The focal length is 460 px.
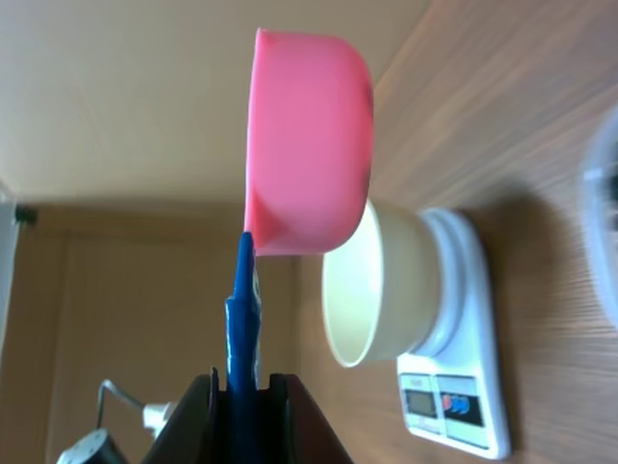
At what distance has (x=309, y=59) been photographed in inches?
5.22

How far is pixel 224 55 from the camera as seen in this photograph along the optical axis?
0.627 metres

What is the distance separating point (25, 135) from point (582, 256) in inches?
36.13

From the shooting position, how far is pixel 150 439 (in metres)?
1.081

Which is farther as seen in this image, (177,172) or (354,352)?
(177,172)

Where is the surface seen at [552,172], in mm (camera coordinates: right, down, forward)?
(173, -43, 349)

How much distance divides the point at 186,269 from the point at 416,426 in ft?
2.740

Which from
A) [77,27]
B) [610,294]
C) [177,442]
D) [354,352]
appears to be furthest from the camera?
[77,27]

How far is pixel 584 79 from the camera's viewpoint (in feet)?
1.066

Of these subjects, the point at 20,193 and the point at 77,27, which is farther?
the point at 20,193

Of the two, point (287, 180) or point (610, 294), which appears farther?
point (610, 294)

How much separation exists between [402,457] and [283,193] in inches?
20.35

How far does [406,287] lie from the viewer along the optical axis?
1.263 feet

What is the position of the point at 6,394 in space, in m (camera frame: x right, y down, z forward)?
(-0.770, 0.416, 1.068)

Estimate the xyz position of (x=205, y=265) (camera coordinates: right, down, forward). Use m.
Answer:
(-0.278, 0.088, 1.197)

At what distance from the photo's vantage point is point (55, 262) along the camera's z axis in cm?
114.6

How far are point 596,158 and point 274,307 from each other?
1.026 m

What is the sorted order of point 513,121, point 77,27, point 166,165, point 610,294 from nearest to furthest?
point 610,294
point 513,121
point 77,27
point 166,165

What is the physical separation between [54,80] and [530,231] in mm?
685

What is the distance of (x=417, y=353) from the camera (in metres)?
0.443

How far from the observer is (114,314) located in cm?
114.5

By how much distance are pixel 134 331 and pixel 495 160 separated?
1.005m

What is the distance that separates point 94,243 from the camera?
1.170 meters
